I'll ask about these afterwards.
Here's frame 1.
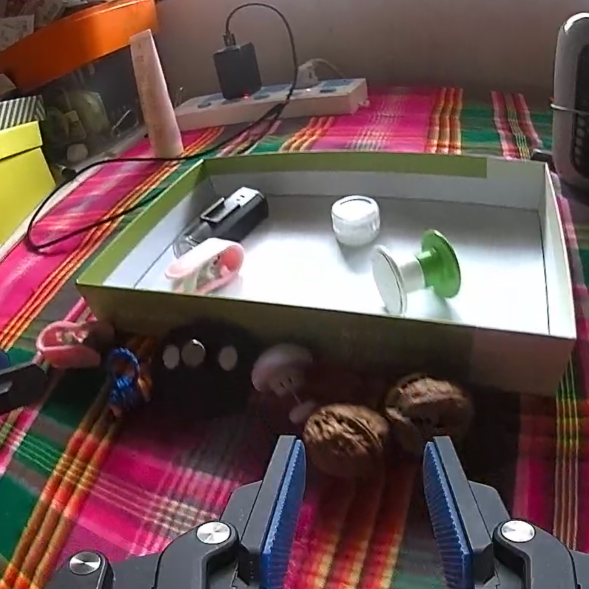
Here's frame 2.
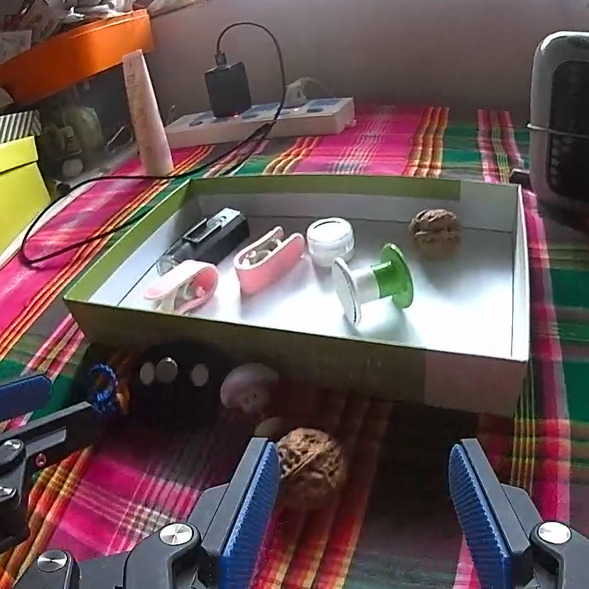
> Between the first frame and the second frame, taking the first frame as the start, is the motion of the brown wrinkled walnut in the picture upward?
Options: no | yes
yes
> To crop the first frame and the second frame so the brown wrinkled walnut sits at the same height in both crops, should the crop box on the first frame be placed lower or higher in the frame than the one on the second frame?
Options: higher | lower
lower
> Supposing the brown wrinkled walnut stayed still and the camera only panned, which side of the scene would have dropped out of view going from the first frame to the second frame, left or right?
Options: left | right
right
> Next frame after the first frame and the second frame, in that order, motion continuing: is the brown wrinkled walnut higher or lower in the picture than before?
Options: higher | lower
higher
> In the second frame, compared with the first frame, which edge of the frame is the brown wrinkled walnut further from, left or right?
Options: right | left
left
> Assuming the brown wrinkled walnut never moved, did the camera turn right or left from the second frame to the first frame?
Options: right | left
right
